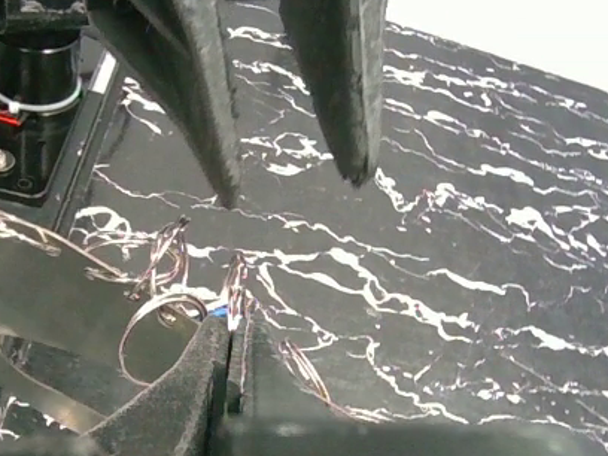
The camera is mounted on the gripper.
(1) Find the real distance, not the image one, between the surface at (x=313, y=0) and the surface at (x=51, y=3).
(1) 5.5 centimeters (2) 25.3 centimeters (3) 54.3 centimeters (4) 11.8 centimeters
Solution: 2
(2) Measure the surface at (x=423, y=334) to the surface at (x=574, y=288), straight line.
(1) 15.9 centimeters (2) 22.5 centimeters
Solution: 1
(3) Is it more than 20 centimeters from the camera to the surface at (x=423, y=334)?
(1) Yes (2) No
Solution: 1
